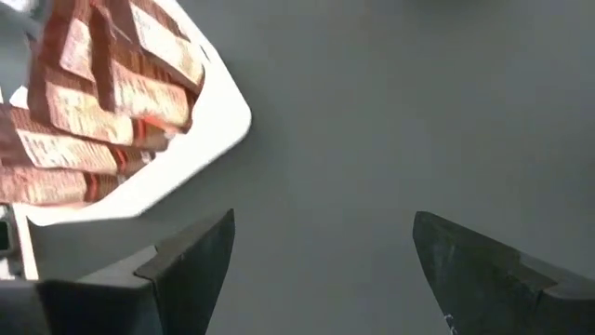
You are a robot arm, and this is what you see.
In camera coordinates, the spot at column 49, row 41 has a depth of twenty-one centimetres.
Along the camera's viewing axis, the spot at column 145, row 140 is twenty-seven centimetres out.
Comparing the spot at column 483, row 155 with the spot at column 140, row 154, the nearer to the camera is the spot at column 483, row 155.
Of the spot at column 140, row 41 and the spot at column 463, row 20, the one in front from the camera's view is the spot at column 140, row 41.
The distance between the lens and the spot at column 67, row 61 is twenty-two centimetres.
